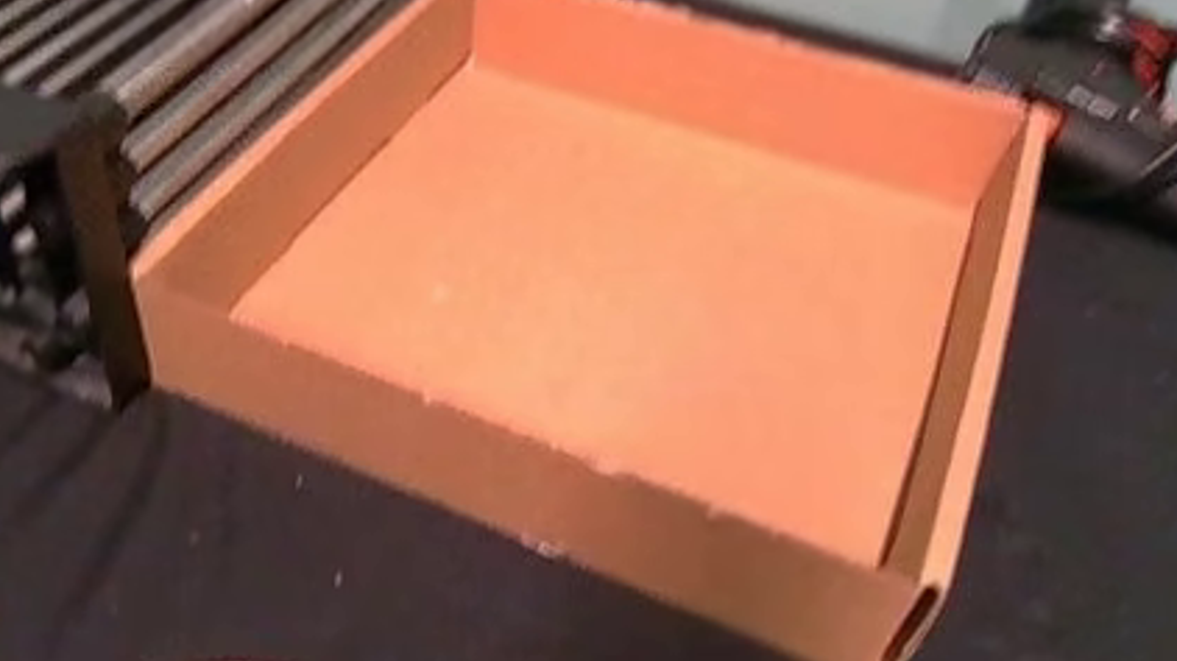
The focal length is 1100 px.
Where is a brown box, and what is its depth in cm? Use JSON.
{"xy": [640, 280], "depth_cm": 33.6}
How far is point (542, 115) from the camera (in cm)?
39.9
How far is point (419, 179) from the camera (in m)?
0.369
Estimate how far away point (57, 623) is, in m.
0.249
